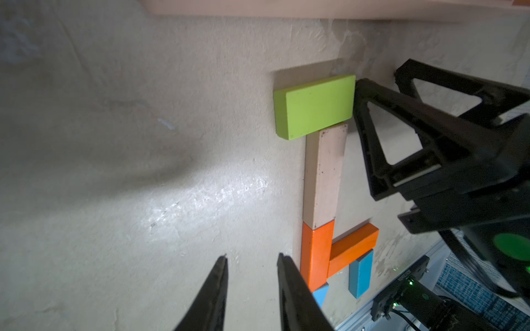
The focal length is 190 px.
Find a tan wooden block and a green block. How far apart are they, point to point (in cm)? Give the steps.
Tan wooden block: pixel (324, 141), depth ≈ 13.5 cm
Green block: pixel (312, 106), depth ≈ 11.9 cm
Difference in the image plane ≈ 2.4 cm
Depth difference = 13.5 − 11.9 = 1.6 cm
Straight-line distance = √(difference in the image plane² + depth difference²) = √(2.4² + 1.6²) = 2.9 cm
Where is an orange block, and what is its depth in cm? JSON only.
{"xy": [357, 243], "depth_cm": 22.6}
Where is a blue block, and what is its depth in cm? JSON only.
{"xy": [361, 266], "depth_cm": 25.1}
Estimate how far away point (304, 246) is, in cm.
18.3
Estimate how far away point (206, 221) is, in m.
0.124
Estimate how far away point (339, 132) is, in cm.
13.9
